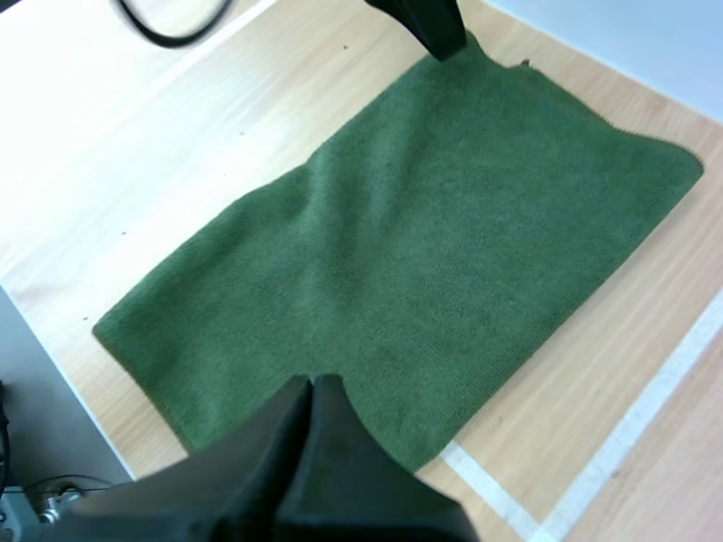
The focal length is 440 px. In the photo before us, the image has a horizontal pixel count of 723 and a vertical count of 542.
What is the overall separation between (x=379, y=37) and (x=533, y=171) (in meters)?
0.188

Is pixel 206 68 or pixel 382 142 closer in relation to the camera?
pixel 382 142

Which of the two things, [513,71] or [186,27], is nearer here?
[513,71]

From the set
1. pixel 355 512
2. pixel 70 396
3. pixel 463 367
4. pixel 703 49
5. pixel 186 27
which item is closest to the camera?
pixel 355 512

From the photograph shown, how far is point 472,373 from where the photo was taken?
0.250m

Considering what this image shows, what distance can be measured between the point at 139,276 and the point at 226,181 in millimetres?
95

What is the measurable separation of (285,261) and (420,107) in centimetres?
15.6

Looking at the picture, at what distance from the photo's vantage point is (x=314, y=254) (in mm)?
291

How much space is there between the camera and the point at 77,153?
365 mm

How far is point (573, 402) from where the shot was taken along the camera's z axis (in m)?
0.254

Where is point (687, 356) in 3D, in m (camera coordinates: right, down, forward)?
(0.191, 0.048, 0.257)

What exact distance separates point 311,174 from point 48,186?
0.735 ft

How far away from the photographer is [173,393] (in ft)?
0.876

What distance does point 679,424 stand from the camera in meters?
0.244

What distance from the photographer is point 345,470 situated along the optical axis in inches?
2.59

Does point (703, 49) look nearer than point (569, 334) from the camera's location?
No

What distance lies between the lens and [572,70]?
34.6 centimetres

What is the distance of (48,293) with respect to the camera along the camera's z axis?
0.317m

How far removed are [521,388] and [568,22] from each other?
31.0cm

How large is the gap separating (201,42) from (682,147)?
0.402 meters

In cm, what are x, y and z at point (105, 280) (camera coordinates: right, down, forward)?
(-18.9, 0.4, 31.5)

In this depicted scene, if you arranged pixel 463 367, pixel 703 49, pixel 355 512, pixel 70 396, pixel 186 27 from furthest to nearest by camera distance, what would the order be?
pixel 186 27 → pixel 703 49 → pixel 70 396 → pixel 463 367 → pixel 355 512

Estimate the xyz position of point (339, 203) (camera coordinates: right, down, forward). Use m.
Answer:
(-0.019, -0.049, 0.304)
